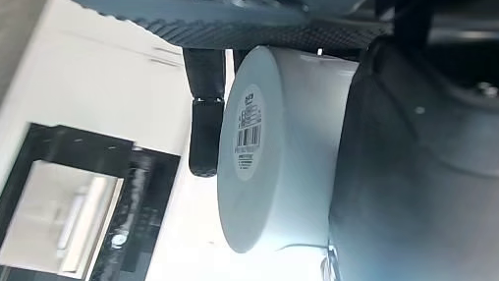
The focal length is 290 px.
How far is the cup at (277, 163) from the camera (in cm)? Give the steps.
Actual span ≈ 5.3 cm
Edges: (263, 250), (297, 50)
Apparent span = √((297 - 263)² + (250 - 50)²) = 203 px
Distance from the camera = focal length × actual span / apparent span = 290 × 5.3 / 203 = 7.6 cm
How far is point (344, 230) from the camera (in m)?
0.061
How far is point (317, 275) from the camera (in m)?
0.072
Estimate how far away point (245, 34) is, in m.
0.085
